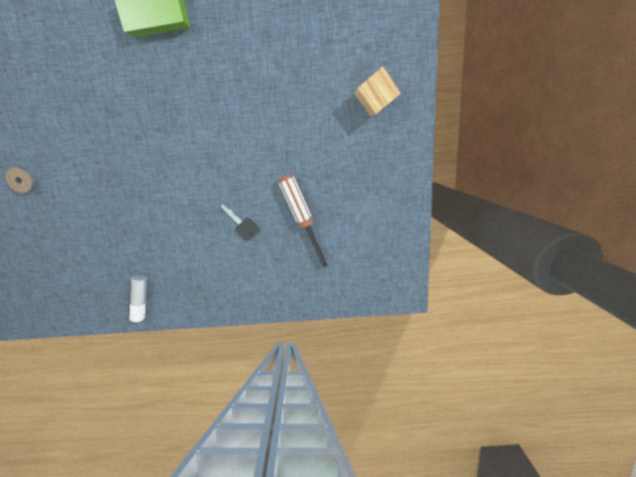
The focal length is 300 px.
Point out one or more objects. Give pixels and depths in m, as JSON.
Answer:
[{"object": "key", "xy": [243, 226], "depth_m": 0.400}, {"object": "screwdriver", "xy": [300, 210], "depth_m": 0.378}, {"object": "gear", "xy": [18, 183], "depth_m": 0.378}, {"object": "battery", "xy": [138, 298], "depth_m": 0.417}, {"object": "block", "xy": [377, 91], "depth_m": 0.324}]

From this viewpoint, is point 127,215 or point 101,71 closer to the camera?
point 101,71

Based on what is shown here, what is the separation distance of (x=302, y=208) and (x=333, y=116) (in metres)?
0.12

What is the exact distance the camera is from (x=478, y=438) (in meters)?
1.47

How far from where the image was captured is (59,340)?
1297 mm

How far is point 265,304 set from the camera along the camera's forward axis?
439 mm

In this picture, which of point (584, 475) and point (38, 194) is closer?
point (38, 194)

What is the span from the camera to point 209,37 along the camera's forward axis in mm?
337

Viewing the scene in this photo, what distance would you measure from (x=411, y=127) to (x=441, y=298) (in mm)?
1030

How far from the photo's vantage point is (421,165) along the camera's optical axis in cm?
38.0

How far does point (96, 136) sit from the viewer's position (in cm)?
36.9

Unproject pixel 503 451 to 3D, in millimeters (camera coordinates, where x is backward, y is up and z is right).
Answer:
(-1452, -1023, 889)

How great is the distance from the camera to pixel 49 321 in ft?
1.47

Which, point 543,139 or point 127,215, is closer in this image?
point 127,215

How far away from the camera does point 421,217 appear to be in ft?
1.31

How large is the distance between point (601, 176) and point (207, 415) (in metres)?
1.65

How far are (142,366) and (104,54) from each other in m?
1.37

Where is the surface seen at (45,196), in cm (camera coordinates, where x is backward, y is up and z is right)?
(-39.1, 5.5, -35.2)
